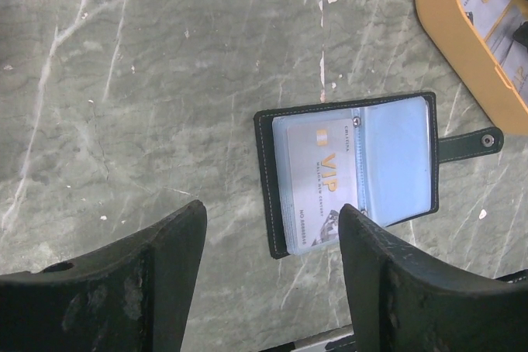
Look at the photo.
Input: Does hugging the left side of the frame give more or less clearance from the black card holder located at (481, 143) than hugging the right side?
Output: more
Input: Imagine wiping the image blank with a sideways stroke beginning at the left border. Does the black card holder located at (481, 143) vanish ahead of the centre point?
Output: no
